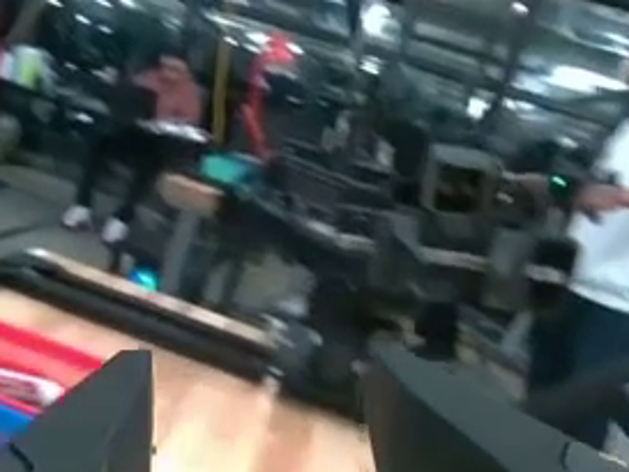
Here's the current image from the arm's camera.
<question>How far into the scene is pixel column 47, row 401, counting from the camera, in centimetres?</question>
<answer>Its depth is about 49.6 cm.</answer>
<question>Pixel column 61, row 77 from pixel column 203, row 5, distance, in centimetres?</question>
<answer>Around 89.8 cm, point to point.</answer>
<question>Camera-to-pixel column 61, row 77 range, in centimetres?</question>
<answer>Estimated at 407.9 cm.</answer>
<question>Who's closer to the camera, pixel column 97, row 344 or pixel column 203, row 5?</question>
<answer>Going with pixel column 97, row 344.</answer>
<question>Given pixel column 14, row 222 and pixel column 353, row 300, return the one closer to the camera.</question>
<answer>Pixel column 353, row 300, by the look of it.</answer>
